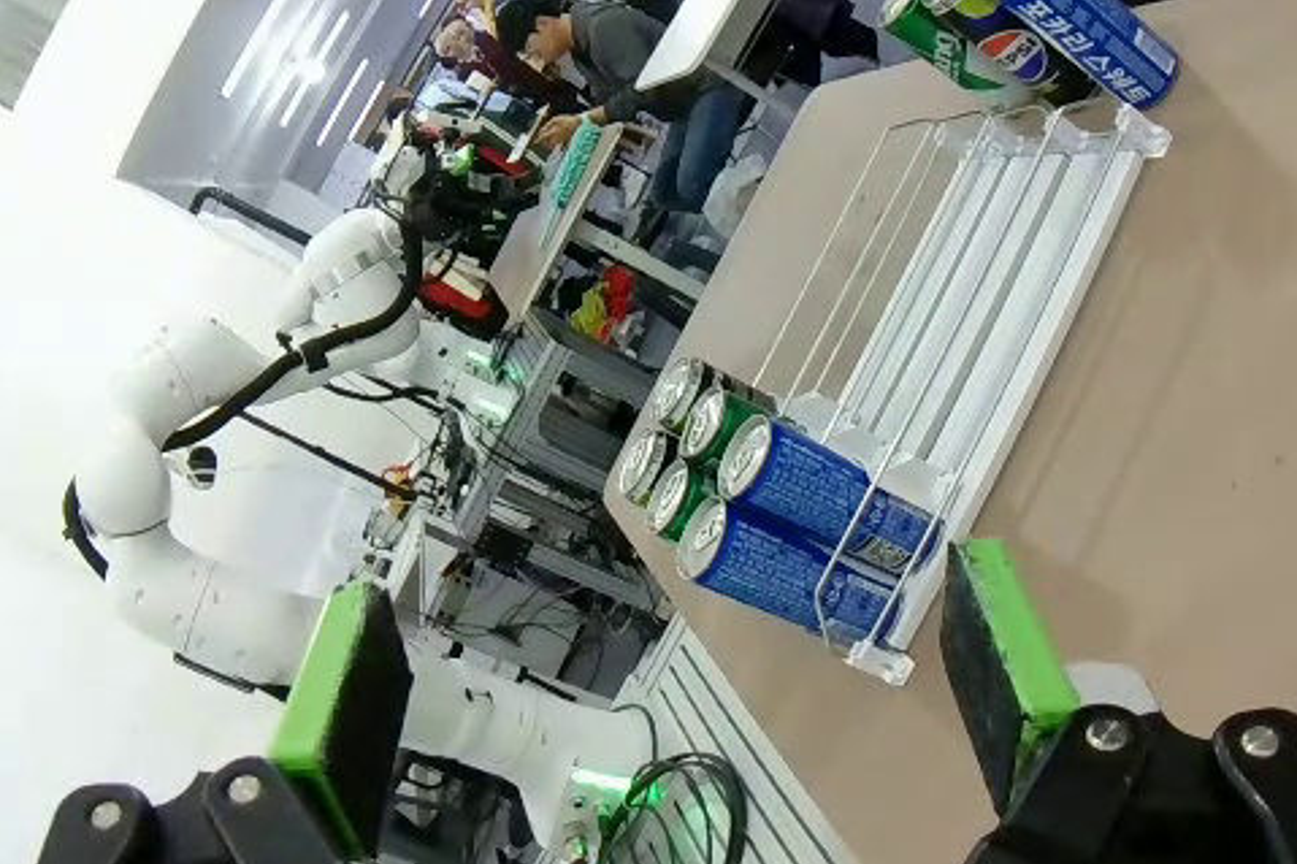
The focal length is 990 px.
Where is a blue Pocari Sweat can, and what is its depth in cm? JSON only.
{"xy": [732, 556], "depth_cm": 53.4}
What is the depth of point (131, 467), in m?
0.889
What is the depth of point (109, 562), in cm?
87.9
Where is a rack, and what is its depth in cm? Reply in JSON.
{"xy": [978, 218], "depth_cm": 72.1}
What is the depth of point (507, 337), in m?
2.922
